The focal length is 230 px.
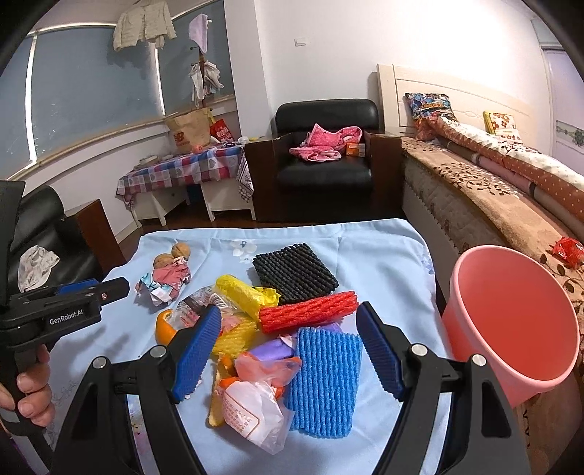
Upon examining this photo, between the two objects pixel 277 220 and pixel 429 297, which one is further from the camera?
pixel 277 220

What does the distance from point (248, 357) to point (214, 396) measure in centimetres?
6.3

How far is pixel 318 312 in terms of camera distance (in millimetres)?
184

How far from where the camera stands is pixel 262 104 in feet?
5.269

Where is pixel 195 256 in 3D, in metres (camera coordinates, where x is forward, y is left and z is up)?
(0.351, 0.159, -0.013)

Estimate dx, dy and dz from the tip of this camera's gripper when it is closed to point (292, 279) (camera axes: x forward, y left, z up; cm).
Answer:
(13.8, 0.0, -0.1)

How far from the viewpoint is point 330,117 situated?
1.465m

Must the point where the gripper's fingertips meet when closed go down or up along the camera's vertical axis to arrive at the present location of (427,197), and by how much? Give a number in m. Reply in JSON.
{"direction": "up", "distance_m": 0.260}

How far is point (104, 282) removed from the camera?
0.450ft

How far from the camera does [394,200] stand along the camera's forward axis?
1214mm

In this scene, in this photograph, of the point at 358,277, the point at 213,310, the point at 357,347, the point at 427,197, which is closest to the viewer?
the point at 213,310

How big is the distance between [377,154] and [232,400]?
4.135ft

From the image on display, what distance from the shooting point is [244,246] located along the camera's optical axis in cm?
34.7

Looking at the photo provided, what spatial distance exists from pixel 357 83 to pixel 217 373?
6.639 ft

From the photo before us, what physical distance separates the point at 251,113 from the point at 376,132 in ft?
3.434

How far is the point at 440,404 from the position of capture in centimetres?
11.9

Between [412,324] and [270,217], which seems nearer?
[412,324]

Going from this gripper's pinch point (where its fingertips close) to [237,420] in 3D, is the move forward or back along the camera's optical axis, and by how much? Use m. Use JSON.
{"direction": "back", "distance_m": 0.019}

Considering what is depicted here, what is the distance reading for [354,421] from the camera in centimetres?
13.2

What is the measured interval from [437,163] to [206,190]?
144.8 centimetres

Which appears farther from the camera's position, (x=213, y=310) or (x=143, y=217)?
(x=143, y=217)

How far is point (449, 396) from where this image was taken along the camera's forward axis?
12.2 centimetres

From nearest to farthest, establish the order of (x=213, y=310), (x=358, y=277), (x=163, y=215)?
(x=213, y=310), (x=358, y=277), (x=163, y=215)

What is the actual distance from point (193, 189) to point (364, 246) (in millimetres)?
2058

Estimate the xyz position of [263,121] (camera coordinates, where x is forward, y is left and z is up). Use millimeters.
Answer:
(1690, 231, 1075)

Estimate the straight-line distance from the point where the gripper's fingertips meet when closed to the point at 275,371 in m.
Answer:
0.053

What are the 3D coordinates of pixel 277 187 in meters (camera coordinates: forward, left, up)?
(1.327, 0.083, 0.367)
